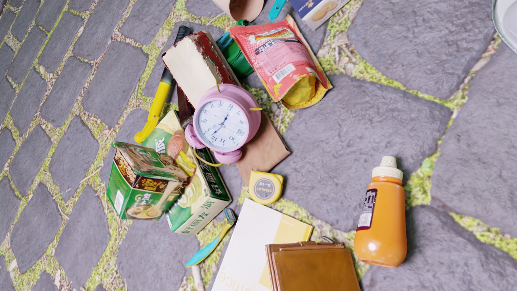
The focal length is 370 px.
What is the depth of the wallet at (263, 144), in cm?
68.2
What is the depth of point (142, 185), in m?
0.618
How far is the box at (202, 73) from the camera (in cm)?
69.6
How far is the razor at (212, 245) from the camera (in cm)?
67.4
